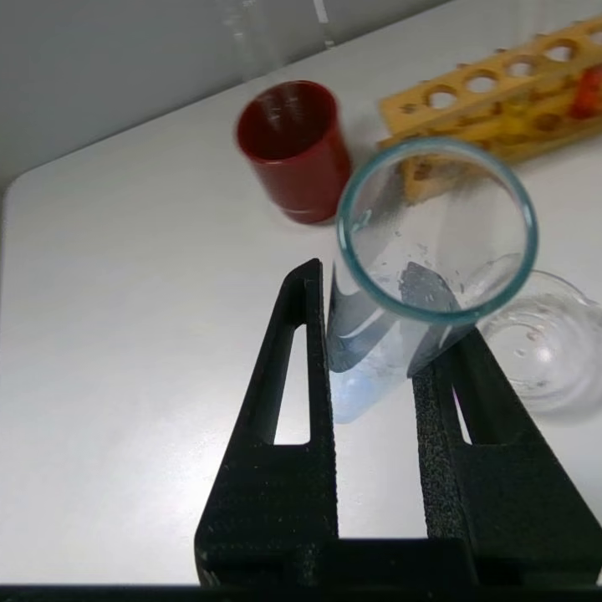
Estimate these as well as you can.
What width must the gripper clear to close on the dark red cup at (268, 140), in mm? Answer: 72 mm
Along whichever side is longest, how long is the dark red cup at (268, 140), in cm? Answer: 11.2 cm
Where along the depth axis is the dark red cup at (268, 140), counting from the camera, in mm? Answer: 445 mm
